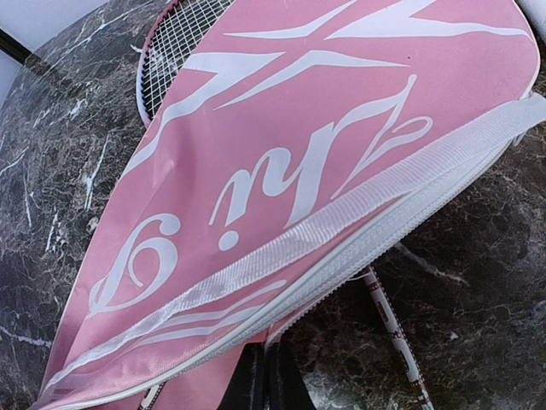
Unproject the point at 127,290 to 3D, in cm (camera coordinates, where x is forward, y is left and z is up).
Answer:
(15.7, 8.3, -5.1)

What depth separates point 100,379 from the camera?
14.2 cm

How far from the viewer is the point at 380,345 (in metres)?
0.12

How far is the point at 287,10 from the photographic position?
0.18 m

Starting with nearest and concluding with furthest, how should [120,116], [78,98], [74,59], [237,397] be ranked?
[237,397]
[120,116]
[78,98]
[74,59]

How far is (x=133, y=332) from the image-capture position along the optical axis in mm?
145

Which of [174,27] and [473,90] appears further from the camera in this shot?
[174,27]

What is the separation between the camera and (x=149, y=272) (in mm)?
155

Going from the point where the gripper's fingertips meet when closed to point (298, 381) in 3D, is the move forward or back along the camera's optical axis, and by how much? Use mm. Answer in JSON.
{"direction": "back", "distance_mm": 26}

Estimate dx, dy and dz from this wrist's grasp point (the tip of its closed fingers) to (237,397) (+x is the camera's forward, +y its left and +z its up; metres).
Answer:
(-0.033, 0.007, 0.005)

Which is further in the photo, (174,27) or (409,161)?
(174,27)

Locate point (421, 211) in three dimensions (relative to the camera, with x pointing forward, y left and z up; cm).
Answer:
(11.2, -6.6, -0.2)

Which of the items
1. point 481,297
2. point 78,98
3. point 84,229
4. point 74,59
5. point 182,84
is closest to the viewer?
point 481,297

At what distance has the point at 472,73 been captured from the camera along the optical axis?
0.405 feet

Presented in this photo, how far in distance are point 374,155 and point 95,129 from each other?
248 millimetres

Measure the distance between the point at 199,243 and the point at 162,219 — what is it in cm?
3.1

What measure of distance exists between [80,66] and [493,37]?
1.449ft

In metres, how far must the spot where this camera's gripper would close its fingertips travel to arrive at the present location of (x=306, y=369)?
0.05

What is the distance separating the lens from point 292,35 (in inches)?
6.61

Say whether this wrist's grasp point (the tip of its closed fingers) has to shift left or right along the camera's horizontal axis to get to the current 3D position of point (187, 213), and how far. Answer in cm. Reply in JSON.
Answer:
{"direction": "left", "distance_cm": 4.3}

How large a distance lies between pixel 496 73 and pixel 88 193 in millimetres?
310

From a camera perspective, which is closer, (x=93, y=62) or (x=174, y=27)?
(x=174, y=27)

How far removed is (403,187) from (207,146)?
10.8 centimetres

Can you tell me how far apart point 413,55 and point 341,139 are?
0.07m

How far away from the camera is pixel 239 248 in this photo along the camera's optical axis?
0.458 ft

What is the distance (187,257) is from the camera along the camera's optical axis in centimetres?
14.9

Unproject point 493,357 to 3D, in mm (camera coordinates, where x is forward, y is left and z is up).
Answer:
(101, -114, -76)
